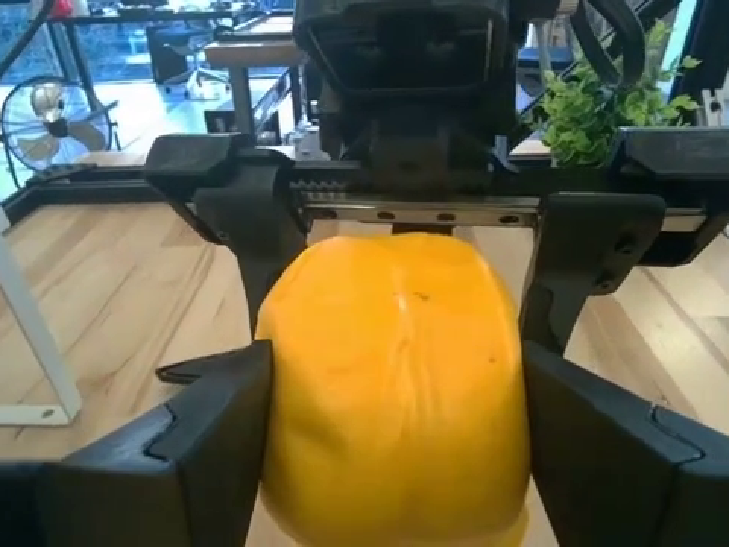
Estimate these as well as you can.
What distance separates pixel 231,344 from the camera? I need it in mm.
346 mm

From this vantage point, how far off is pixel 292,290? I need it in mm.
111 mm

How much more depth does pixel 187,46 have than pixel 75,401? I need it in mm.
3236 mm

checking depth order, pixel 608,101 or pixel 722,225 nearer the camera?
Pixel 722,225

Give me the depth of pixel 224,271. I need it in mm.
432 mm

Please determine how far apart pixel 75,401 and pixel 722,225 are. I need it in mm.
324 mm

